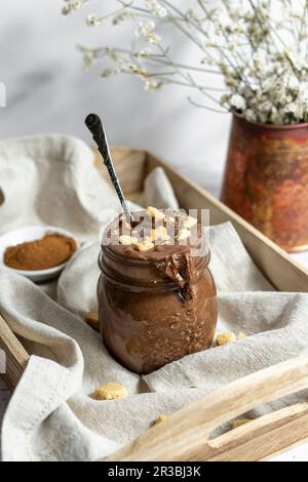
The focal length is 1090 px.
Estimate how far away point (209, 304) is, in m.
0.740
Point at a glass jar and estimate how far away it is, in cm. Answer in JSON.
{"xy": [153, 311], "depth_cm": 71.8}
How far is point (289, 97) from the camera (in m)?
0.866
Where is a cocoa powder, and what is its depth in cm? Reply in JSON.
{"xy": [40, 252], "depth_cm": 87.7}
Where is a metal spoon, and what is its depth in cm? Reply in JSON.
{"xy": [107, 159], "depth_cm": 74.0}
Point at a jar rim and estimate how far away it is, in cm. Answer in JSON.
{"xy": [143, 265], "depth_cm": 70.6}
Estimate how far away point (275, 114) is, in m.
0.885
